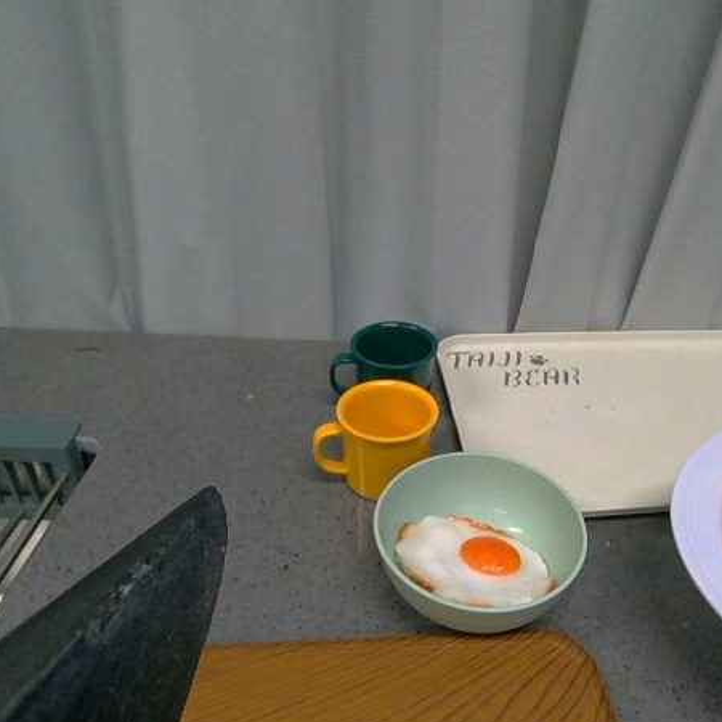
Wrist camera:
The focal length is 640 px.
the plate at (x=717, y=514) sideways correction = Right 16.2 centimetres.
